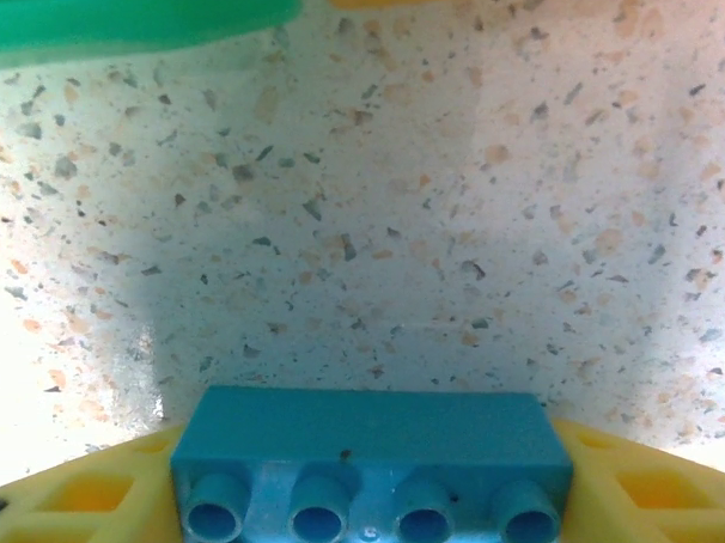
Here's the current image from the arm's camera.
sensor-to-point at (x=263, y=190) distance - 77 millimeters.
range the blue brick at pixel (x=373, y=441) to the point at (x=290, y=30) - 66 millimeters.
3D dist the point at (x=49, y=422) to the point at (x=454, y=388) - 81 millimeters.
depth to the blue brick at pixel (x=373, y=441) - 78 millimeters.
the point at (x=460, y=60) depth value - 69 millimeters.
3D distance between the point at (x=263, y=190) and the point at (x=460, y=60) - 36 millimeters.
